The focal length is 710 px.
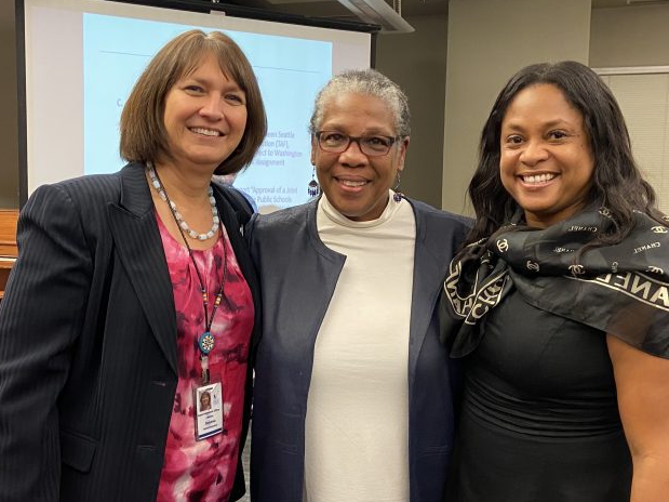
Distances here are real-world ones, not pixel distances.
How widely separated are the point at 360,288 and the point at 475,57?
16.7 feet

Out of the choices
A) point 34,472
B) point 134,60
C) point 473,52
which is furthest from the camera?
point 473,52

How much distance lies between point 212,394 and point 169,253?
0.84 feet

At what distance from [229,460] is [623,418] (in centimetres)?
68

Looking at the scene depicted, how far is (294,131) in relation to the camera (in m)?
4.41

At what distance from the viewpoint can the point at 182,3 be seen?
13.3ft

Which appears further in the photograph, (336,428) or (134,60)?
(134,60)

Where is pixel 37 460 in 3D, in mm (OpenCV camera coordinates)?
(-441, 310, 1044)

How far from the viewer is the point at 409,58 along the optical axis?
271 inches

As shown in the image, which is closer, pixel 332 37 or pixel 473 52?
pixel 332 37

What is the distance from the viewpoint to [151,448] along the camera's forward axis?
1121 mm

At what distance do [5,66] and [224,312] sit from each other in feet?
25.6

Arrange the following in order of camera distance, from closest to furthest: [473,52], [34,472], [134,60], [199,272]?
[34,472] → [199,272] → [134,60] → [473,52]

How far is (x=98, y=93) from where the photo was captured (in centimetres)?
380

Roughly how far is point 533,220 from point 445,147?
4.96 metres

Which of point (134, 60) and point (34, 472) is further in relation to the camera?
point (134, 60)

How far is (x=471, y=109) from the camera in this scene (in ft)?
19.9

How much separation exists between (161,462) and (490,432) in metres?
0.55

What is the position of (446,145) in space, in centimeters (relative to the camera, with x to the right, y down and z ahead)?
(96, -91, 613)

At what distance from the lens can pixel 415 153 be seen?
6.89 meters

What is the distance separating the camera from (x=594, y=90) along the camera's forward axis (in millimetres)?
1187

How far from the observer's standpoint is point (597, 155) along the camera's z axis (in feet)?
3.89

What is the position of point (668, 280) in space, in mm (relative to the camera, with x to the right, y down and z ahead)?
(493, 44, 1057)
